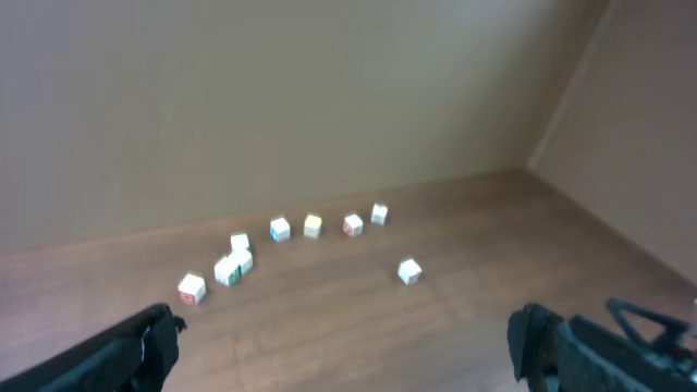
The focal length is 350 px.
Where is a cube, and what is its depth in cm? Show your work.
Position in the image: (192, 284)
Edge pixels: (185, 302), (198, 276)
Apparent size = sqrt((198 - 185)^2 + (302 - 276)^2) = 29 px
Physical size: about 4.6 cm
Depth = focal length * physical size / apparent size = 350 * 4.6 / 29 = 55.5 cm
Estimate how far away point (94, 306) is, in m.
0.549
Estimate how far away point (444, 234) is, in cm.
79.5
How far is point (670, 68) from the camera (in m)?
0.753
